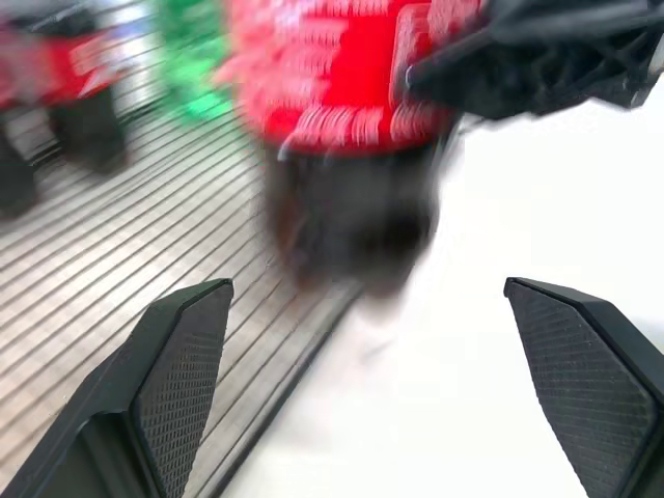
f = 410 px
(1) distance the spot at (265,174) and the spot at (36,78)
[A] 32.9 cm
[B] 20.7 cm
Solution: [B]
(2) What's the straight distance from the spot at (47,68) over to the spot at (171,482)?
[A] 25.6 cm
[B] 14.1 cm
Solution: [A]
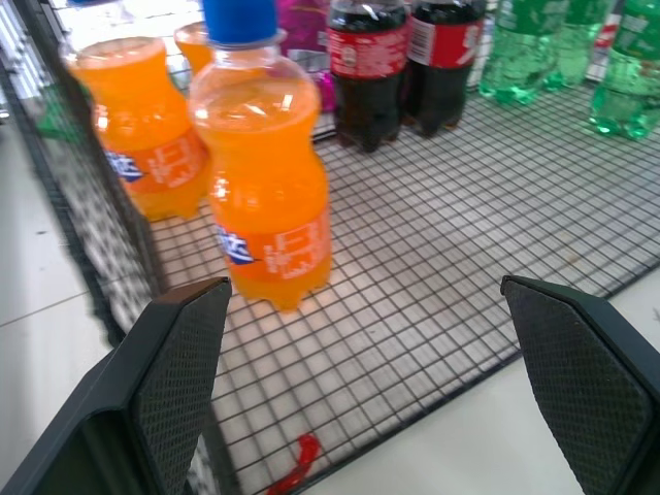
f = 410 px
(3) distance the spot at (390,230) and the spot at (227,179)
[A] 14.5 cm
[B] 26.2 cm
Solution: [A]
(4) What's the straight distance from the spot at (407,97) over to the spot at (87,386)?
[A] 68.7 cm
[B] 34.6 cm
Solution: [B]
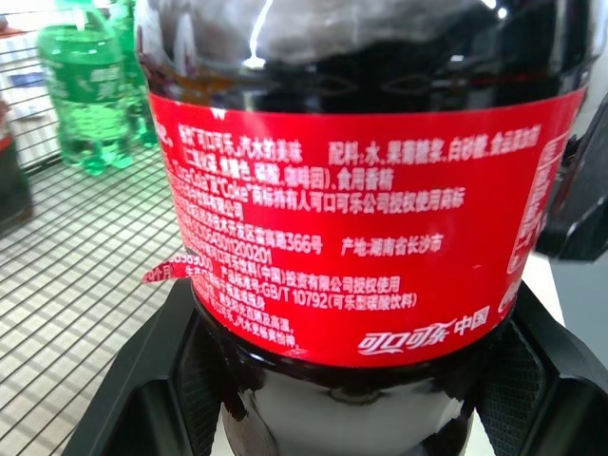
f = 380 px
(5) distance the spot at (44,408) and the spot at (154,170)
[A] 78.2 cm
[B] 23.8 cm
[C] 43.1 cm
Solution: [B]
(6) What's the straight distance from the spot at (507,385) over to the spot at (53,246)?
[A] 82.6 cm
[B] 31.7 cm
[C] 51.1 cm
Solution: [B]
